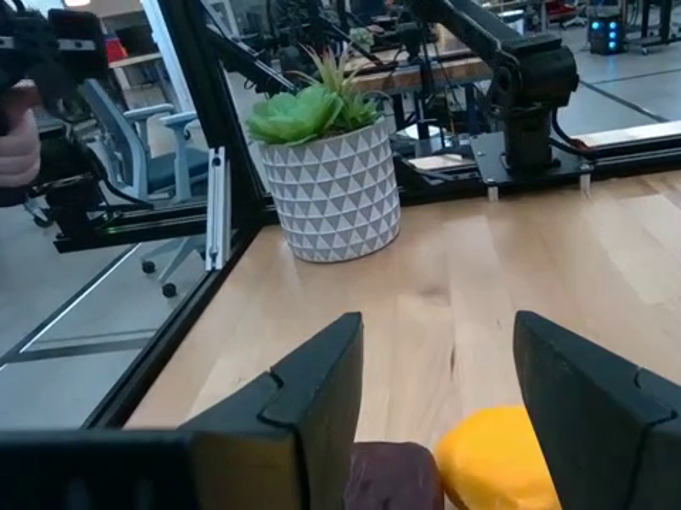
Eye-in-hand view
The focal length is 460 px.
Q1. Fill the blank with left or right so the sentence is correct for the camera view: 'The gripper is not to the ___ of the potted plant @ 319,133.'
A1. left

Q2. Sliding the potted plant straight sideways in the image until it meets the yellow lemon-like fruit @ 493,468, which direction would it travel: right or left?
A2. right

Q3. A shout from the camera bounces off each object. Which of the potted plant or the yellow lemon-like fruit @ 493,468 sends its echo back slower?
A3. the potted plant

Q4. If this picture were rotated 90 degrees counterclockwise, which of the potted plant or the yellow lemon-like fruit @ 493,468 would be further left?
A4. the potted plant

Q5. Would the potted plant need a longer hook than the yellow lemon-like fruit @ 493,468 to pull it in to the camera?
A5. yes

